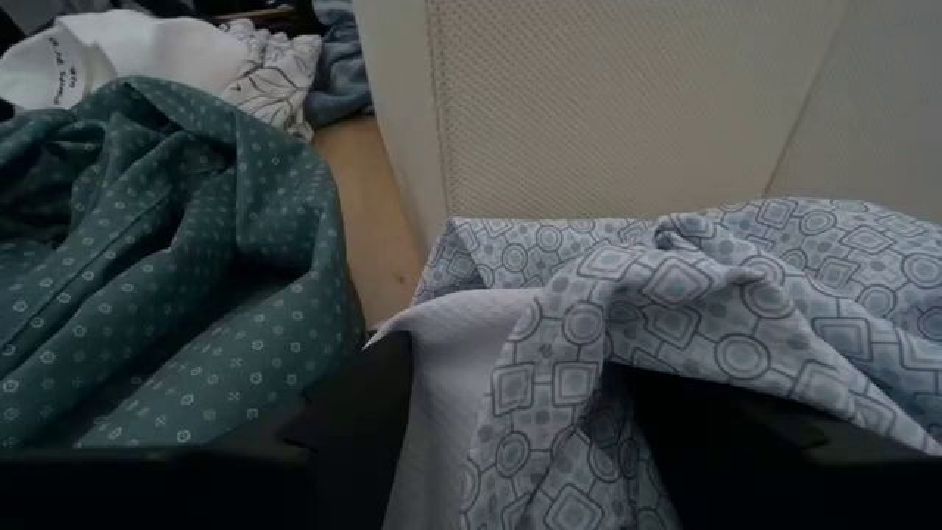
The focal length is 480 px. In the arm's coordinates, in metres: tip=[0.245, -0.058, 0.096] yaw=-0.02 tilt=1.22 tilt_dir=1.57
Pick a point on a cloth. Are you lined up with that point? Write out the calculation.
Cloth: pixel (178, 314)
Going straight down, the gripper lands at: (523, 347)
Offset right in the picture ~ -0.128 m
Offset up in the picture ~ 0.054 m
Picture right, in the arm's axes = (cos(yaw), sin(yaw)) = (cos(-0.02), sin(-0.02)) = (1.000, -0.020)
Picture up, in the arm's axes = (-sin(yaw), cos(yaw)) = (0.020, 1.000)
Move = offset right * picture right + offset up * picture up = -0.128 * (1.000, -0.020) + 0.054 * (0.020, 1.000) = (-0.127, 0.057) m
Goal = tip + move = (0.245, -0.058) + (-0.127, 0.057) = (0.118, -0.001) m
Length of the move = sqrt((-0.127)**2 + 0.057**2) = 0.139 m
Lined up (within 0.02 m)? 0.139 >= 0.02, so no
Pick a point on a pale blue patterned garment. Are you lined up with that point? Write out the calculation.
Pale blue patterned garment: pixel (767, 296)
Going straight down, the gripper lands at: (523, 347)
Offset right in the picture ~ 0.032 m
Offset up in the picture ~ -0.022 m, ignoring height (the point only appears above the landing spot because of the viewpoint)
Picture right, in the arm's axes = (cos(yaw), sin(yaw)) = (cos(-0.02), sin(-0.02)) = (1.000, -0.020)
Picture up, in the arm's axes = (-sin(yaw), cos(yaw)) = (0.020, 1.000)
Move = offset right * picture right + offset up * picture up = 0.032 * (1.000, -0.020) + (-0.022) * (0.020, 1.000) = (0.032, -0.023) m
Goal = tip + move = (0.245, -0.058) + (0.032, -0.023) = (0.277, -0.081) m
Length of the move = sqrt(0.032**2 + (-0.023)**2) = 0.039 m
Lined up (within 0.02 m)? 0.039 >= 0.02, so no
